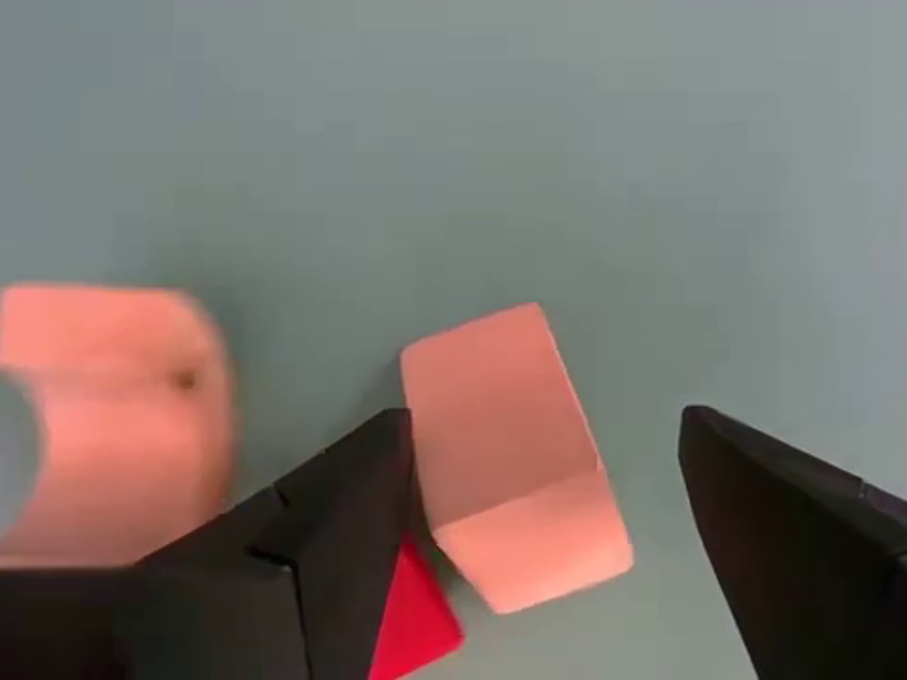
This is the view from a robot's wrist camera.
Q1. What gripper opening do I need for the orange block at pixel x=530, y=531?
1: 1.1 inches 2: 2.1 inches
A1. 1

Q2. How much does the orange block at pixel x=530, y=531 measure along its longest side?
1: 3.5 inches 2: 2.1 inches
A2. 2

Q3. Checking: how far is the orange block at pixel x=530, y=531 from my camera right now?
1: 1.9 inches 2: 0.9 inches 3: 4.0 inches
A3. 3

